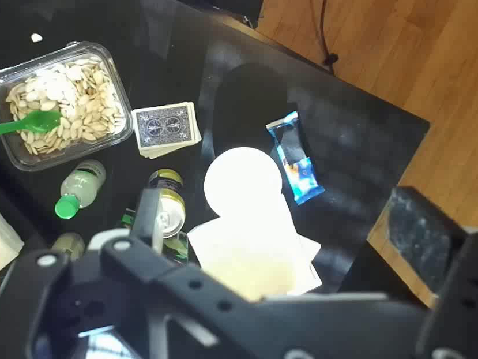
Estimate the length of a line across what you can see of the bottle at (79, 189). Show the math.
Actual size ≈ 4.7 cm
Edges: (66, 177), (92, 201)
Apparent size = sqrt((92 - 66)^2 + (201 - 177)^2) = 35 px
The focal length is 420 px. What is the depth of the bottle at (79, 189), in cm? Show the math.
Distance from the camera = focal length * actual size / apparent size = 420 * 4.7 / 35 = 56.4 cm
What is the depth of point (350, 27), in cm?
142.2
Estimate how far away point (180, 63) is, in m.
0.642
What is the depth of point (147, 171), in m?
0.680
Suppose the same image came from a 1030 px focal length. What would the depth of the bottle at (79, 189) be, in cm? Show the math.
Distance from the camera = focal length * actual size / apparent size = 1030 * 4.7 / 35 = 138.3 cm
